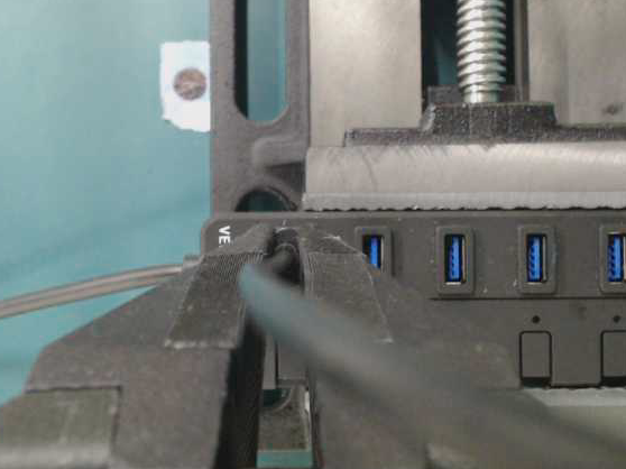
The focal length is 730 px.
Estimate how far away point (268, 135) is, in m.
0.23
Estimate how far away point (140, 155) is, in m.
0.24
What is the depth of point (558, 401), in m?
0.18
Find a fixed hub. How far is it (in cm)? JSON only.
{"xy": [579, 346], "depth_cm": 18.5}
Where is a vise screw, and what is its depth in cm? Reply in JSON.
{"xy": [484, 25], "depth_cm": 19.9}
